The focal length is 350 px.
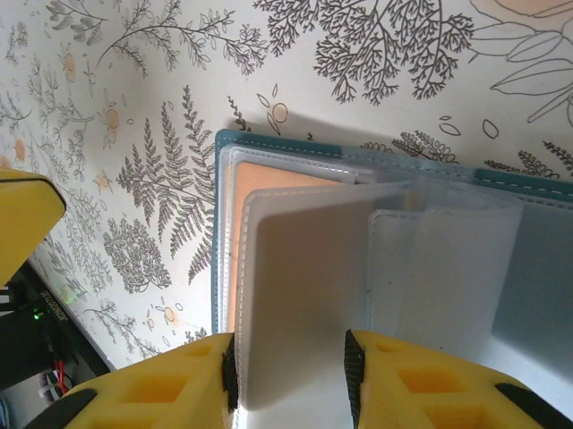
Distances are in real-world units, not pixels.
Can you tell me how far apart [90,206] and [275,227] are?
0.722 ft

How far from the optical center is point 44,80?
9.89 inches

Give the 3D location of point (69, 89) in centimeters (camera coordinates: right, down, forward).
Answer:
(-14.7, -8.3, 23.1)

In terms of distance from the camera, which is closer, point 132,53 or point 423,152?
point 423,152

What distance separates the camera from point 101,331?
0.28 m

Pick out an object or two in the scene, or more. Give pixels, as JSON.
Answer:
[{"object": "clear pocket page", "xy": [295, 268]}]

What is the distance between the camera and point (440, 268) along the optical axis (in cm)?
9.0

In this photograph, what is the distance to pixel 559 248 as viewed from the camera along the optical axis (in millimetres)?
88

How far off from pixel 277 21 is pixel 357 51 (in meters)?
0.04

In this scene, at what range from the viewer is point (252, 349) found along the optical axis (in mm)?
83

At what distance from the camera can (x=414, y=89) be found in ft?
0.34

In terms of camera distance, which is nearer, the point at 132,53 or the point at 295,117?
the point at 295,117

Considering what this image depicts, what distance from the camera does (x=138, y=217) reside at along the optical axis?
0.21 meters

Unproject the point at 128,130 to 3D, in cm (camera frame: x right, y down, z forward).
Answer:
(-9.2, -4.8, 19.8)

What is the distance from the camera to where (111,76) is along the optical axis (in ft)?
0.65

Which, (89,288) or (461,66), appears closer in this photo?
(461,66)

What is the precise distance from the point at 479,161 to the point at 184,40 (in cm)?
13.3
